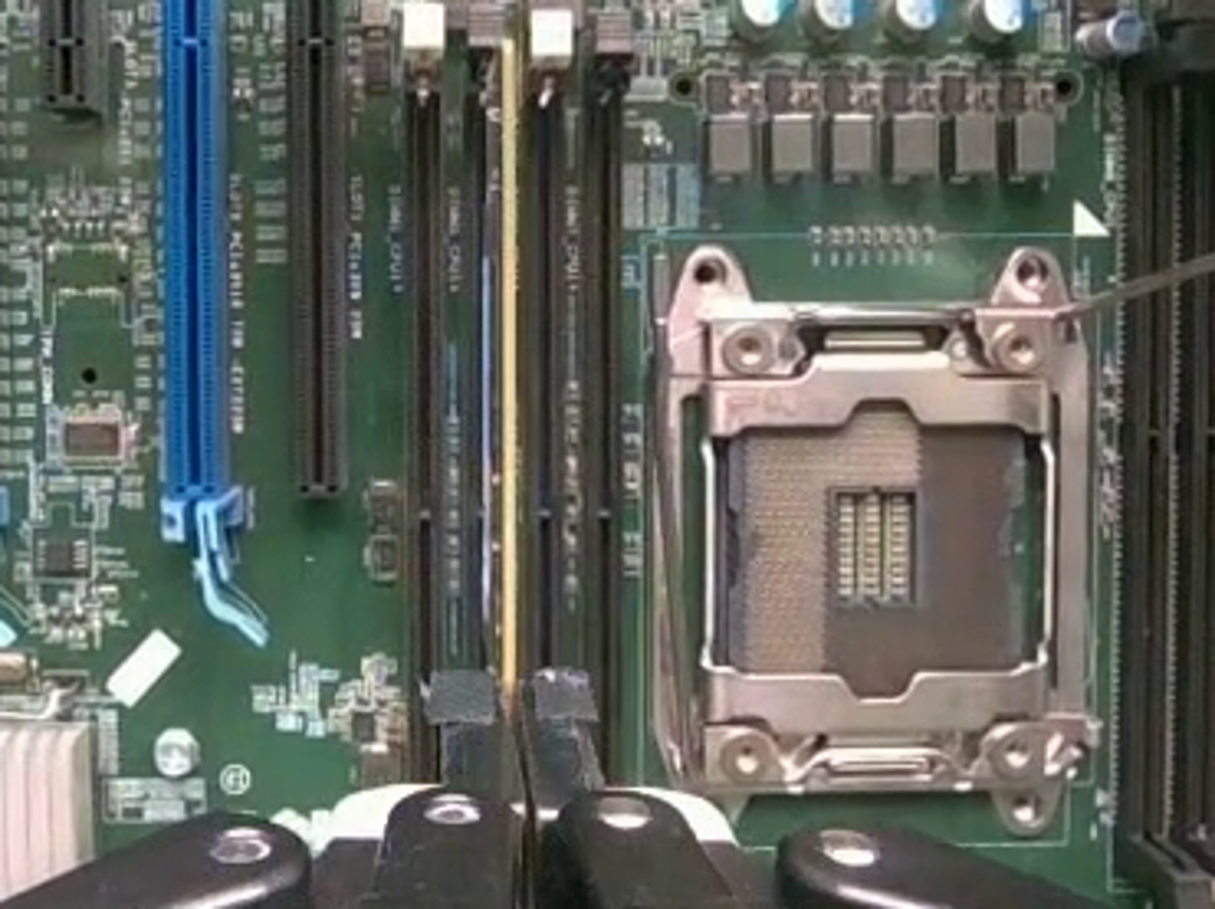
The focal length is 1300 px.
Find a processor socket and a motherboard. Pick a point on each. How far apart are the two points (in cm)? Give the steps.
Processor socket: at (868, 470), depth ≈ 22.3 cm
Motherboard: at (408, 201), depth ≈ 22.3 cm
Difference in the image plane ≈ 9.2 cm
Depth difference = 22.3 − 22.3 = 0.0 cm
Total distance = √(difference in the image plane² + depth difference²) = √(9.2² + 0.0²) = 9.2 cm
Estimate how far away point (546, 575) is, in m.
0.224
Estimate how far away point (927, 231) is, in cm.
22.5
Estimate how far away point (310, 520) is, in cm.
22.5
